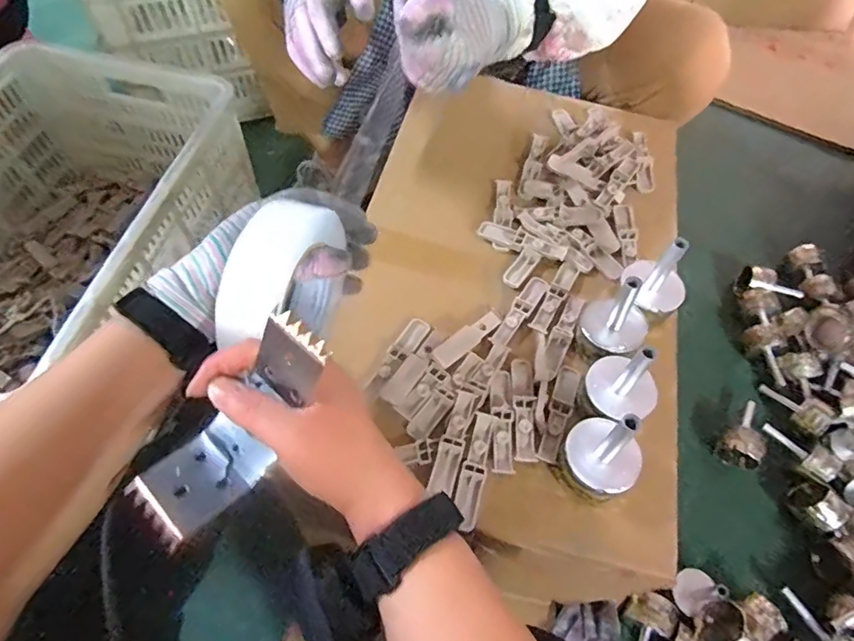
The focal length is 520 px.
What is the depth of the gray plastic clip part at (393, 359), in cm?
50.1
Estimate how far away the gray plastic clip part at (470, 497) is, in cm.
43.3
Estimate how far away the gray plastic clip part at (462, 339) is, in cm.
50.8
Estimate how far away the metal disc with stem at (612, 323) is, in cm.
48.1
